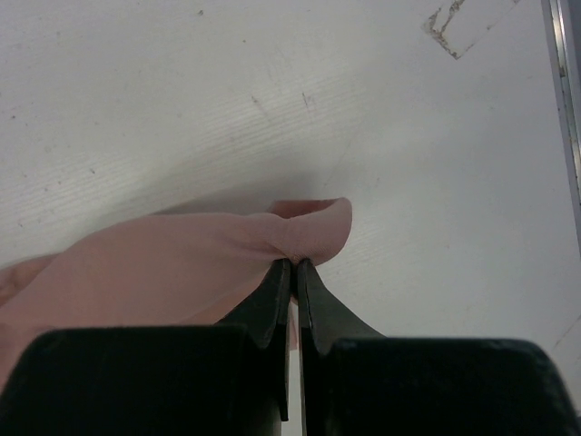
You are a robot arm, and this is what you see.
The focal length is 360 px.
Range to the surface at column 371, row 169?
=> 12.8 in from the camera.
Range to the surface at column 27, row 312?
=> 11.6 in from the camera.
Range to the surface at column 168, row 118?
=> 11.9 in from the camera.
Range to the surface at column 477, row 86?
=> 12.5 in from the camera.
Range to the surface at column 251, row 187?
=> 12.6 in from the camera.
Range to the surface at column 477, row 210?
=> 13.4 in from the camera.
